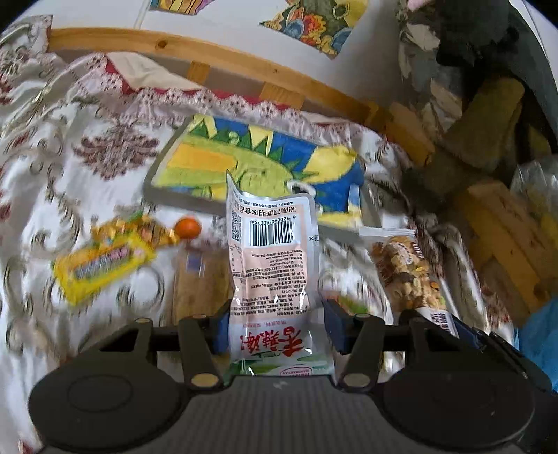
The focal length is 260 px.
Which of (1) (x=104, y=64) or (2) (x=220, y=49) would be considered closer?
(1) (x=104, y=64)

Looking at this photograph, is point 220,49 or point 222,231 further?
point 220,49

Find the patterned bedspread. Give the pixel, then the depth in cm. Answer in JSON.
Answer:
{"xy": [70, 175], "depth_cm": 27.8}

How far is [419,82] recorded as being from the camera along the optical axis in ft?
1.548

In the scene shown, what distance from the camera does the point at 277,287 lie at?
15.5cm

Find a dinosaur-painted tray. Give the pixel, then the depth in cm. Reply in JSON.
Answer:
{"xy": [244, 164], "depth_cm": 44.4}

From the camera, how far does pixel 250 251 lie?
166 millimetres

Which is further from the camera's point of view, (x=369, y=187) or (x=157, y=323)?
(x=369, y=187)

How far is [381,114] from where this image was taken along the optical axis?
659mm

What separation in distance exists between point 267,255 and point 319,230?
21.0 centimetres

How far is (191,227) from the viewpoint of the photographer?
0.987ft

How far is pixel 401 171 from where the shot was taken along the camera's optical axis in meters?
0.501

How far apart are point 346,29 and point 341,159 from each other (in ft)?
1.376

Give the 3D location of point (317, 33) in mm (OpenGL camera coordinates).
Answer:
(97, 564, -522)

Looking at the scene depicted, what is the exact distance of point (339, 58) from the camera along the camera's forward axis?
588mm

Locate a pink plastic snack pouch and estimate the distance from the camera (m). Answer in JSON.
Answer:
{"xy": [274, 265], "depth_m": 0.162}

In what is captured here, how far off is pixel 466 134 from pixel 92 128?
0.685 m

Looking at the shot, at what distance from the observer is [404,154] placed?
547 millimetres

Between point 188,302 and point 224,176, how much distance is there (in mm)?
243

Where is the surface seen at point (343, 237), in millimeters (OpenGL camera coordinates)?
(92, 8, -375)
